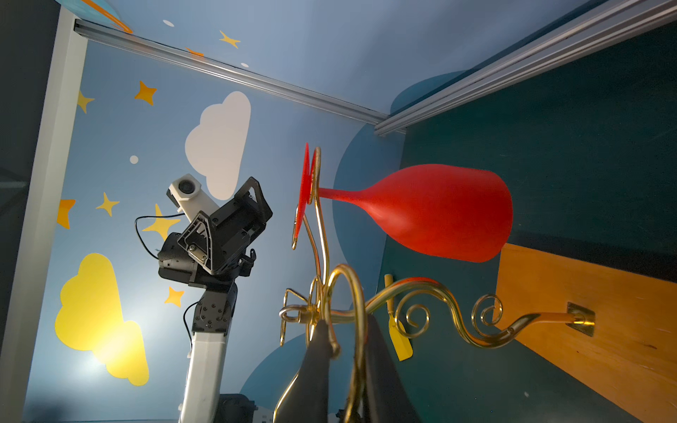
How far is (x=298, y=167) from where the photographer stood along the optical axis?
796 millimetres

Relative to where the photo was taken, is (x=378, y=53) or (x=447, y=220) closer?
(x=447, y=220)

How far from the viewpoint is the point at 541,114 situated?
359mm

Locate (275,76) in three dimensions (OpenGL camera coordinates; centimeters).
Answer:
(-18.8, 33.6, -70.4)

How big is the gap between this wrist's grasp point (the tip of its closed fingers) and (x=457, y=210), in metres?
0.12

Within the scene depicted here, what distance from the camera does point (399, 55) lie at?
48.5 cm

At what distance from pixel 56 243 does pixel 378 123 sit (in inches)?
39.54

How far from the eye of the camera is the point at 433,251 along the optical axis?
0.19 metres

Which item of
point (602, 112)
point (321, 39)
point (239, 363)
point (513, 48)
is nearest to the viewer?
point (602, 112)

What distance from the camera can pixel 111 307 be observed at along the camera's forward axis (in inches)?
27.82

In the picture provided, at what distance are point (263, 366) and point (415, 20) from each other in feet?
3.29

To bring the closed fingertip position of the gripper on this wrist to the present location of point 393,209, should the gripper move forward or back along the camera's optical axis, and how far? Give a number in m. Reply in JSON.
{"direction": "forward", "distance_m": 0.083}

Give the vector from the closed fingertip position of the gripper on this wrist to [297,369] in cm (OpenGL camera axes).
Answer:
(-15.3, -52.4, -75.9)

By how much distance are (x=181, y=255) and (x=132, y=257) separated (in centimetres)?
49.3

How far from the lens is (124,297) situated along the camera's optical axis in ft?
2.34

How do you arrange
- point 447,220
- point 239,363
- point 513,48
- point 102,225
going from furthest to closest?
1. point 239,363
2. point 102,225
3. point 513,48
4. point 447,220

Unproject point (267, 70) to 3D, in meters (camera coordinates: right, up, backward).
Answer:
(-0.206, 0.339, -0.675)

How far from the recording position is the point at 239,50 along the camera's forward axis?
23.65 inches

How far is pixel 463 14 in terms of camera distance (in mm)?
351

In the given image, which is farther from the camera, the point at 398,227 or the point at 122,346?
the point at 122,346

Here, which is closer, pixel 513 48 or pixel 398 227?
pixel 398 227

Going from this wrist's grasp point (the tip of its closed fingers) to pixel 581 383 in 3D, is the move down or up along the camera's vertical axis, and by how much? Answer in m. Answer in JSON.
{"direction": "down", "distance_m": 0.147}

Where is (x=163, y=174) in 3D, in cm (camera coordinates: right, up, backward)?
(-52.5, 6.7, -70.6)

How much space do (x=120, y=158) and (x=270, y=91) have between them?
0.47 metres

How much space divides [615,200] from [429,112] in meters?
0.37

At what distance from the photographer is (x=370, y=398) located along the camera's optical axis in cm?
6.2

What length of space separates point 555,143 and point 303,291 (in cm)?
76.2
